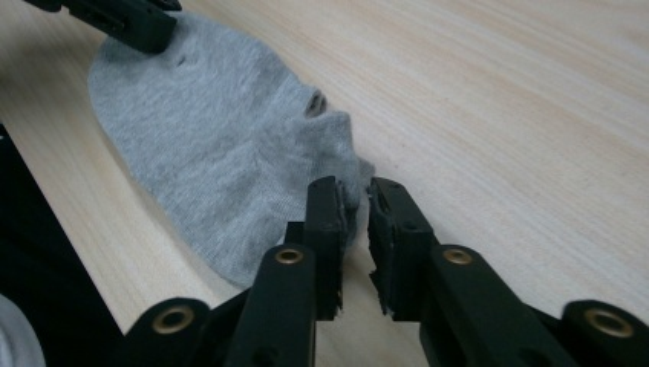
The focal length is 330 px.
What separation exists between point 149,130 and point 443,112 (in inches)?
5.32

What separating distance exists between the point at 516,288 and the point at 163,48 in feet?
0.617

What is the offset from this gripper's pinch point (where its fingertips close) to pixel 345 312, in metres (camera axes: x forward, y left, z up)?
(0.006, 0.001, -0.040)

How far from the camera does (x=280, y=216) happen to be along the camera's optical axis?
0.114 metres

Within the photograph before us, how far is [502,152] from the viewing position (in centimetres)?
13.5

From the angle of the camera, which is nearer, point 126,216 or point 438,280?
point 438,280

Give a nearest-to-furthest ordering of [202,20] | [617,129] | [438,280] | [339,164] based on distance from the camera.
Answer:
[438,280], [339,164], [617,129], [202,20]

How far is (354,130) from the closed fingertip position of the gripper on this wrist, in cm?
4.8

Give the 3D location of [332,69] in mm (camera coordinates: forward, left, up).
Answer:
(167, -5, 57)

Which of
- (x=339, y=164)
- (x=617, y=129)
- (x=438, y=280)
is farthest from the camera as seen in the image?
(x=617, y=129)

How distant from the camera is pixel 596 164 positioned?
128 millimetres

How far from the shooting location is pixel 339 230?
7.4 centimetres

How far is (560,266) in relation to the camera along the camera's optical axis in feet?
0.376

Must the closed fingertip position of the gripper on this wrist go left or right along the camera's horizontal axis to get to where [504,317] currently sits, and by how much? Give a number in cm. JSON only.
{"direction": "right", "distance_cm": 2.0}

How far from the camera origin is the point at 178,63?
16.5cm

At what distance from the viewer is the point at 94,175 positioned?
0.160 meters

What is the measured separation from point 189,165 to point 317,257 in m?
0.087

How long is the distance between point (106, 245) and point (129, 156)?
0.040 meters

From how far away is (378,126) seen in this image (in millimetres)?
149

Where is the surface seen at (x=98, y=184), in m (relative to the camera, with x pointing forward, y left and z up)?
(0.158, 0.107, -0.001)

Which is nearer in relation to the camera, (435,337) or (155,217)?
(435,337)

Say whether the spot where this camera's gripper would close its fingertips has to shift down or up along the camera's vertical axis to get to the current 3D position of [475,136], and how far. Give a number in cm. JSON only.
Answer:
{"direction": "up", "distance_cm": 2.6}

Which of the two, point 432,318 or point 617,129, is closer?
point 432,318

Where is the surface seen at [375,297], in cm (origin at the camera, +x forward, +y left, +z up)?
(11.9, -1.9, -4.1)

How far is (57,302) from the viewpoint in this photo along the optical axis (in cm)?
21.7

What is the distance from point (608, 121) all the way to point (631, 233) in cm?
4.7
